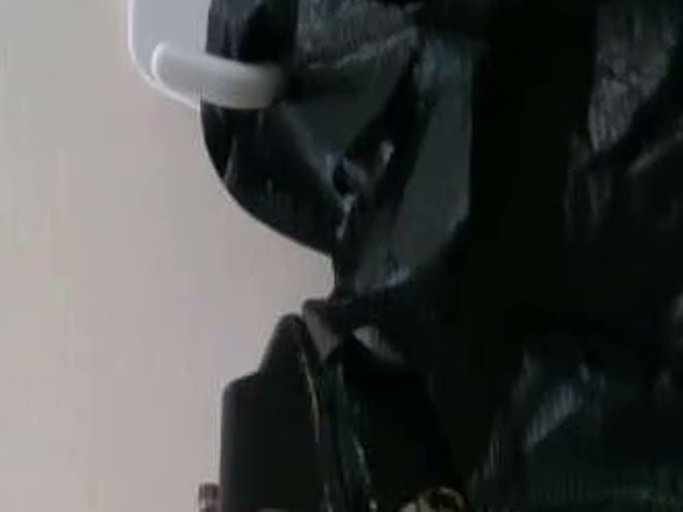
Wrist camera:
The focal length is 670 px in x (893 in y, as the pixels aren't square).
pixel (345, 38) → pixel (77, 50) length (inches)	3.7
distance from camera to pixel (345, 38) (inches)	4.7
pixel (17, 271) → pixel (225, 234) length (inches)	3.5
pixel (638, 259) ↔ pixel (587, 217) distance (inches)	0.4
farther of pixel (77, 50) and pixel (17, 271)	pixel (17, 271)
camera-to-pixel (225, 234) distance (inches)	7.3
